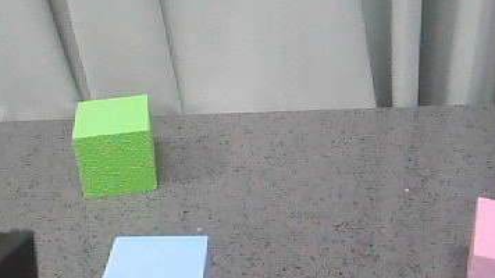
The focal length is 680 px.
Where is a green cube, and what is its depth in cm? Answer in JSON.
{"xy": [111, 129], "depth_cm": 54.9}
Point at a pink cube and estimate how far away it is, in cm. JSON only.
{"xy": [494, 214], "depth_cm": 44.1}
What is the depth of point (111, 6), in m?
0.624
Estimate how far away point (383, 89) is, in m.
0.700
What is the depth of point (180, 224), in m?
0.539
